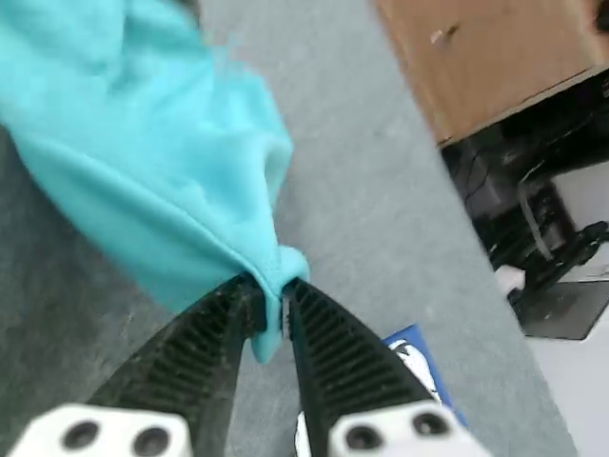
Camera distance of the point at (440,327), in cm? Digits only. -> 44.4
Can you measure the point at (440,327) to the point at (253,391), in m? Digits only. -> 0.205
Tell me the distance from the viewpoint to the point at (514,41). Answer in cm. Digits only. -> 93.4
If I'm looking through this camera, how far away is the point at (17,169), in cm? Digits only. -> 31.5
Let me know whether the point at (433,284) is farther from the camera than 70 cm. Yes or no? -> No
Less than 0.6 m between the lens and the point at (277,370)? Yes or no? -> Yes
